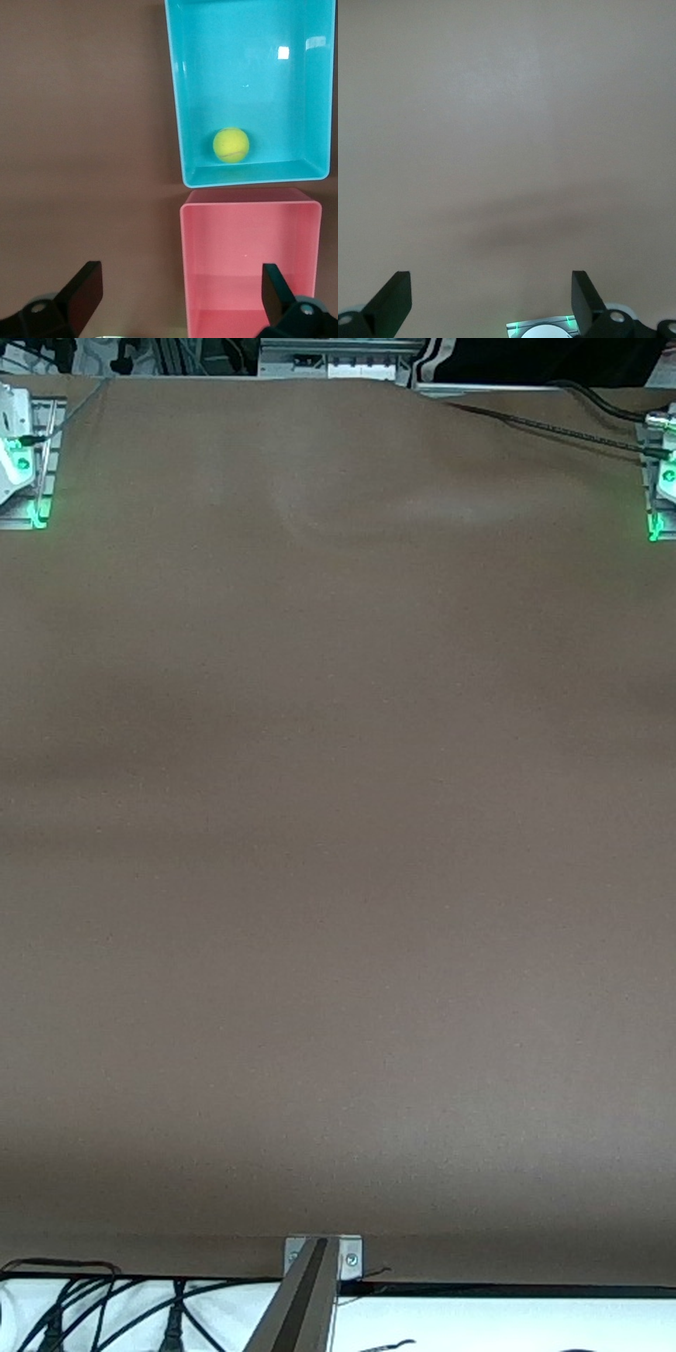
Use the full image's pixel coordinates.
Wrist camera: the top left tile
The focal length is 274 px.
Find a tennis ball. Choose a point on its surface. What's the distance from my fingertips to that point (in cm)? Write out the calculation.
Where the fingertips would meet: pixel (184, 269), depth ≈ 16.4 cm
Tennis ball: pixel (229, 145), depth ≈ 48.3 cm
Forward = object depth − fingertip depth = 48.3 − 16.4 = 31.9 cm
Right of the fingertips ≈ 5.9 cm
Down from the fingertips ≈ -10.3 cm
Distance = √(forward² + right² + down²) = √(31.9² + 5.9² + (-10.3)²) = 34.0 cm
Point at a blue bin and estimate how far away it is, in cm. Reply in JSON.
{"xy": [176, 92], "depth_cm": 42.5}
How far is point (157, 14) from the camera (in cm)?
48.5
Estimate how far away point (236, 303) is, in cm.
63.3
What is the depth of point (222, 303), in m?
0.635
